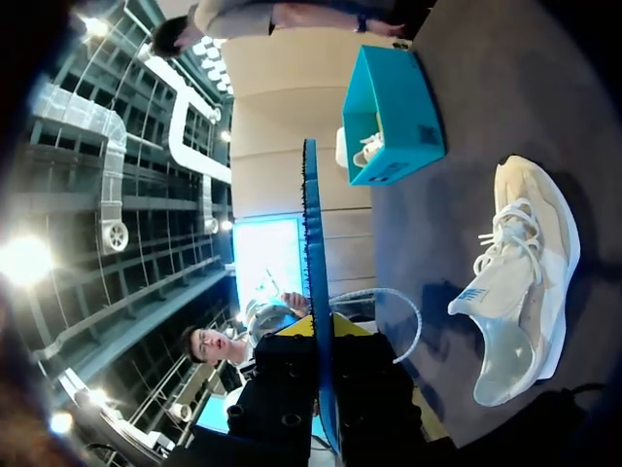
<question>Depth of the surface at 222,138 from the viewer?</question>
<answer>Maybe 506 cm.</answer>
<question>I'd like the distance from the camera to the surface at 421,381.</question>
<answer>Maybe 45 cm.</answer>
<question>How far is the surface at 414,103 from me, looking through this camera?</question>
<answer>The depth is 32 cm.</answer>
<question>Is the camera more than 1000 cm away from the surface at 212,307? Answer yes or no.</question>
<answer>no</answer>
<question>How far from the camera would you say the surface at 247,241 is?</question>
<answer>It's 185 cm away.</answer>
